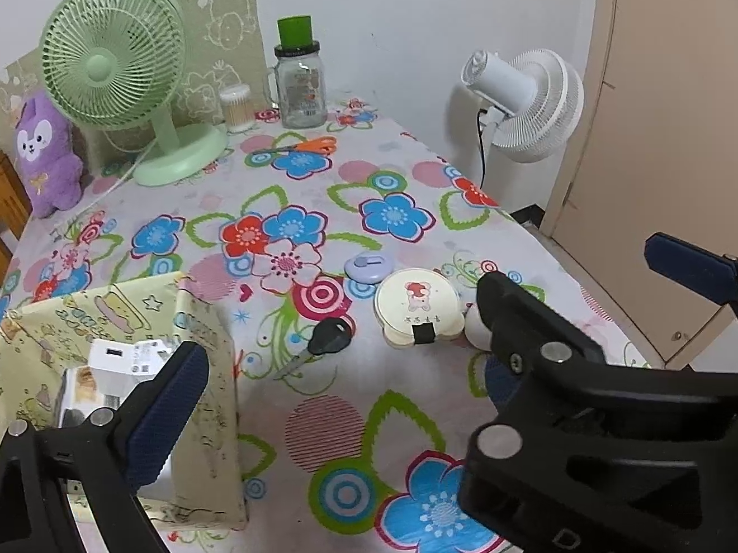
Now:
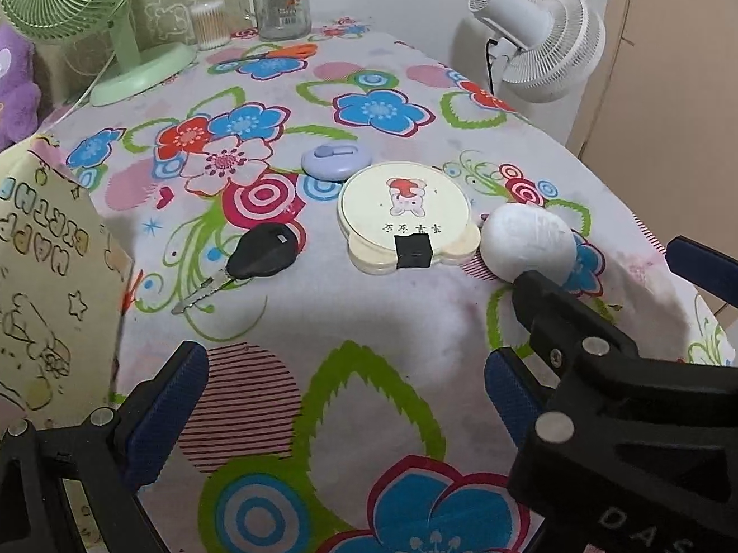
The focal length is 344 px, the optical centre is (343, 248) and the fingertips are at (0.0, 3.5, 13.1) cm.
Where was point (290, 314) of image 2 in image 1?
[352, 376]
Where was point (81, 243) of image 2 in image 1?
[216, 341]
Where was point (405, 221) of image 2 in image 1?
[418, 314]
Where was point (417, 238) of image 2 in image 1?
[426, 326]
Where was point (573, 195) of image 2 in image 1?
[533, 279]
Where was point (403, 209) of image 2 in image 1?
[416, 306]
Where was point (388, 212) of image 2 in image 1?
[407, 308]
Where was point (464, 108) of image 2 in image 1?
[457, 208]
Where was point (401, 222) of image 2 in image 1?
[415, 315]
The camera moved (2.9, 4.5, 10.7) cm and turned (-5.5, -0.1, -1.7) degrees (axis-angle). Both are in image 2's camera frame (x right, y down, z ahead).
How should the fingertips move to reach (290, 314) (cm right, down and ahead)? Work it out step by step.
In image 1: (352, 376)
Lens distortion: small
Without the rotation = (352, 376) rotated by (5.5, 0.1, 1.7) degrees = (349, 340)
Shift in x = 349 - 290 = 59 px
Pixels from centre = 349 - 343 = 6 px
Depth = (focal length × move right - pixels from centre × move ahead) / shift = (344 × 2.9 - 6 × 10.7) / 59 = (997.6 - 64.2) / 59 = 933.4 / 59 = 15.8 cm
Right of the camera = (x - centre x) × depth / focal length = (290 - 343) × 15.8 / 344 = -2.4 cm
Down from the camera = (y - centre y) × depth / focal length = (314 - 248) × 15.8 / 344 = 3.0 cm
Offset = (right, down, depth) - fingertips = (-2.4, 3.0, 15.8) - (0.0, 3.5, 13.1) = (-2.4, -0.5, 2.7) cm
Between the fingers? no
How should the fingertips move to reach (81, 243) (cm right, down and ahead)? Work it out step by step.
In image 1: (216, 341)
Lens distortion: too large to triangulate
Estimated depth ≈ 12.6 cm
Right of the camera ≈ -12.2 cm
Down from the camera ≈ -0.2 cm
Offset = (right, down, depth) - fingertips = (-12.2, -0.2, 12.6) - (0.0, 3.5, 13.1) = (-12.2, -3.7, -0.5) cm
Between the fingers? no
